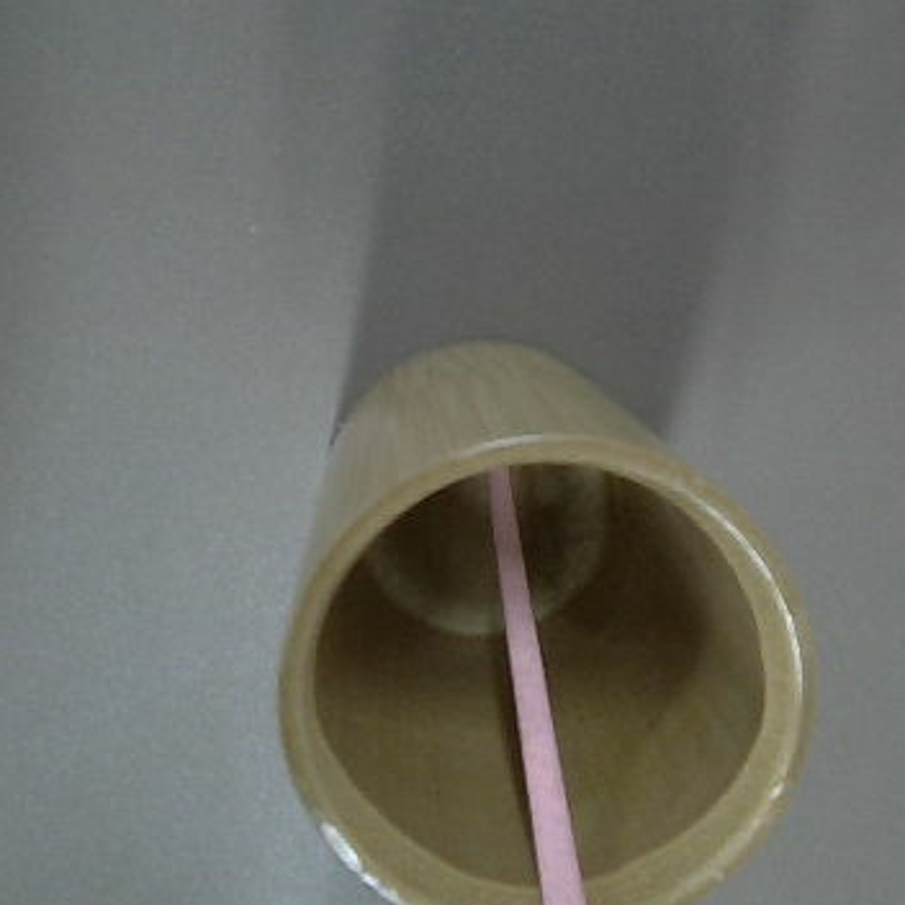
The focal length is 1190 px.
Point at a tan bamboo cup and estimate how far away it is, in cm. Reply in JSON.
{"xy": [677, 646], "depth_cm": 23.1}
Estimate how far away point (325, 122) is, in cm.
27.9
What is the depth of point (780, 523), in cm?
30.6
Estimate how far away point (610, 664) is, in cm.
25.7
